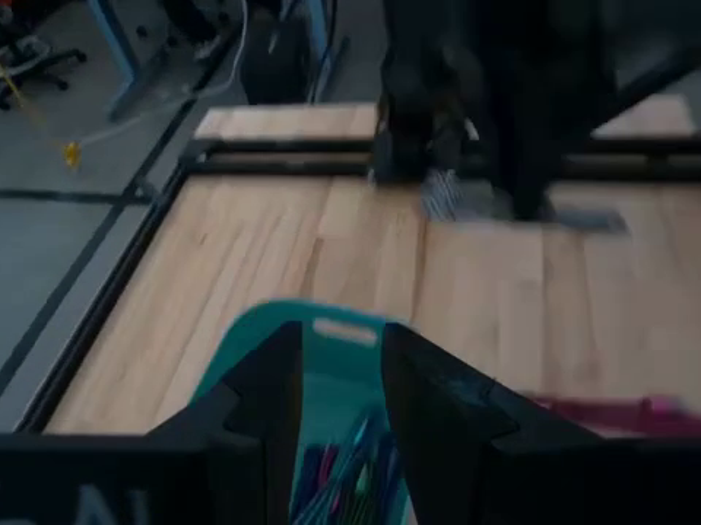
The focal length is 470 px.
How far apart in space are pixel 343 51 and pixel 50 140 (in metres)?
1.790

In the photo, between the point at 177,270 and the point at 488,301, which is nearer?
the point at 488,301

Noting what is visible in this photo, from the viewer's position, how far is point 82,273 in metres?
1.861

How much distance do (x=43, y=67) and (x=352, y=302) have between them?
3682mm

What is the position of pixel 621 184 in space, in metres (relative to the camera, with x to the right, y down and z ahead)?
(0.345, -0.100, 0.636)

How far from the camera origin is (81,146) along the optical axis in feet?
8.254

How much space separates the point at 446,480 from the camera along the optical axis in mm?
73

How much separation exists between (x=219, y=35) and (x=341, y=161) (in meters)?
2.779

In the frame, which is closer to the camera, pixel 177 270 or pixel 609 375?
pixel 609 375

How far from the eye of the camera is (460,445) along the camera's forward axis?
6.8 centimetres

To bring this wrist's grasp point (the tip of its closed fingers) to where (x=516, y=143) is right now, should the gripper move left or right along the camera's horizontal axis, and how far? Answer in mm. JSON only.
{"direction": "right", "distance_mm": 87}

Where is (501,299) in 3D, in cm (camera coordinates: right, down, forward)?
(16.8, 4.2, 54.6)

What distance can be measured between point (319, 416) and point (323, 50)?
232.4cm

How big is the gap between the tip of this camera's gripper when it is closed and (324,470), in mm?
373

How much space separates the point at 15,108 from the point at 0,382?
7.255ft

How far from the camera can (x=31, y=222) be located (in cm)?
213.4

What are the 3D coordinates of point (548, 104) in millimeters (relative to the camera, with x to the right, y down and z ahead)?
(98, -79, 244)

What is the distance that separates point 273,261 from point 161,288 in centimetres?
15.8

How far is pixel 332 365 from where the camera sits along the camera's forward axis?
48.9 centimetres

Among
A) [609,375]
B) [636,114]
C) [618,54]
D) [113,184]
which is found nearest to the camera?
[618,54]

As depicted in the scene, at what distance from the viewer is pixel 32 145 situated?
2.600 metres

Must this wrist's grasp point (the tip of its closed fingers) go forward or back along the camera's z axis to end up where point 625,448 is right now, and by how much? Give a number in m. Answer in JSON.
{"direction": "back", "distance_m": 0.069}

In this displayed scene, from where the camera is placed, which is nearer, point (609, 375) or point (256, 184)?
point (609, 375)

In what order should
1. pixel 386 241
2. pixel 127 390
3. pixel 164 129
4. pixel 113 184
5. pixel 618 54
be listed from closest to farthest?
pixel 618 54, pixel 127 390, pixel 386 241, pixel 113 184, pixel 164 129

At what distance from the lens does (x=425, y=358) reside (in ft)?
0.284

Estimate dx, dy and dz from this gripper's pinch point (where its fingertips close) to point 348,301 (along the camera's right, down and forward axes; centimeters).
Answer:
(-0.4, 2.6, 46.0)

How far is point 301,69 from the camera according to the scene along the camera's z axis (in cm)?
234.0
